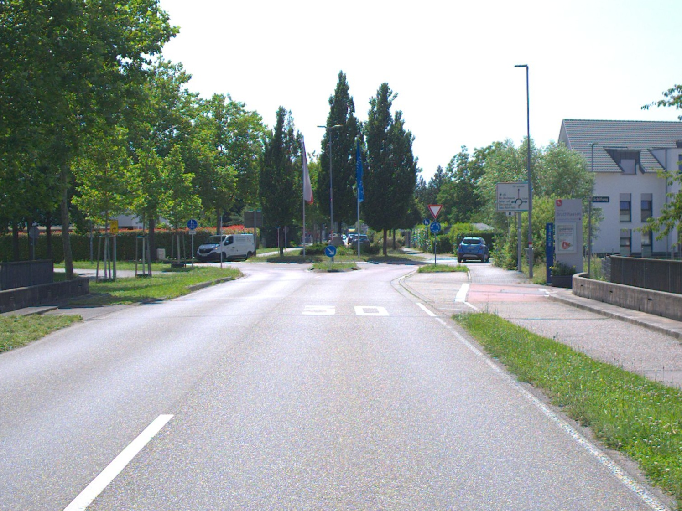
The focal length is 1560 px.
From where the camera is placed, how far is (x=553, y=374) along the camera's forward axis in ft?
53.1

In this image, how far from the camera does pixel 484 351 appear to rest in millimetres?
19835

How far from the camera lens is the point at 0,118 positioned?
4112cm

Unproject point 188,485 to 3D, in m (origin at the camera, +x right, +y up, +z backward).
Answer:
(-0.89, -1.34, -9.16)

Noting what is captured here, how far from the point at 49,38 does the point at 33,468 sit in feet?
97.9

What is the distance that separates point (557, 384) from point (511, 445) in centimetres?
412

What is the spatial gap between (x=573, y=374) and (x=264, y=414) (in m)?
4.88

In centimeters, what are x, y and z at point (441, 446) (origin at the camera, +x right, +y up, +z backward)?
(71, -133, -1094)

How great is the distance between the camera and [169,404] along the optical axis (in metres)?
13.4

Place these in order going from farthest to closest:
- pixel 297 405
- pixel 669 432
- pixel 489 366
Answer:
pixel 489 366 → pixel 297 405 → pixel 669 432

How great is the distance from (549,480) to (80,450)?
322 centimetres

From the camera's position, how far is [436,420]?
12.5m

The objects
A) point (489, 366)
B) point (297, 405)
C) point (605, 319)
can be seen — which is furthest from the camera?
point (605, 319)

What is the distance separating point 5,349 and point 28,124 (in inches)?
803

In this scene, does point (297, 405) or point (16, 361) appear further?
point (16, 361)

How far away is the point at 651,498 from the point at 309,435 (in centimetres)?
328

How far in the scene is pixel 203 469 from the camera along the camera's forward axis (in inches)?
387

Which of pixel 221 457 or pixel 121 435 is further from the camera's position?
pixel 121 435

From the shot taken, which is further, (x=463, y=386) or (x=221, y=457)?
(x=463, y=386)

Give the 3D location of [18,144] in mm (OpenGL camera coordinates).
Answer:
(-8108, 2783, -39417)

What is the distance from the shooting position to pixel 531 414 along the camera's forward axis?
12.9 meters

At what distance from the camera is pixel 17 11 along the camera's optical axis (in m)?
39.3

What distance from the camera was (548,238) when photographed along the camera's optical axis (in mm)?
71150
